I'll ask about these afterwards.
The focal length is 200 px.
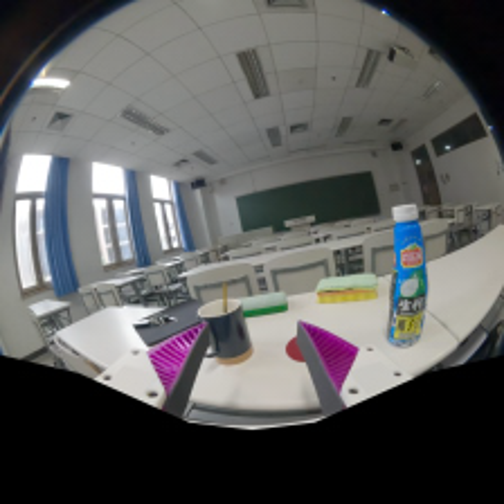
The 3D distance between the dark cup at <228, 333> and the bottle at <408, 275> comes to 1 ft.
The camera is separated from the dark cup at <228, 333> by 1 ft.
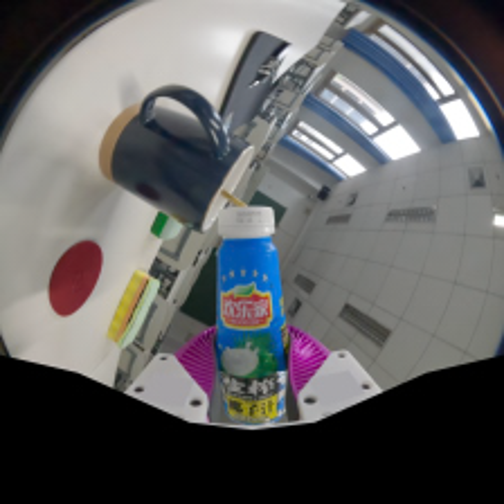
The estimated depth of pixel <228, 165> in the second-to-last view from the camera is 17 ft.
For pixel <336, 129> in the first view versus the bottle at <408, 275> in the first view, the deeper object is pixel <336, 129> in the first view.
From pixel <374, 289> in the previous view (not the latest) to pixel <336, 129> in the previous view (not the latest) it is 15 ft.
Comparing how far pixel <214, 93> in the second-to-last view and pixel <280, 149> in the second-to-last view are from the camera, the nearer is pixel <214, 93> in the second-to-last view.
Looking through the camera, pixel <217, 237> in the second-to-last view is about 20 ft away.
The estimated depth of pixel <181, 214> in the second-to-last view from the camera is 18 ft.
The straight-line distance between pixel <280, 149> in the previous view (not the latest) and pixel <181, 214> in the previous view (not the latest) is 11 ft.
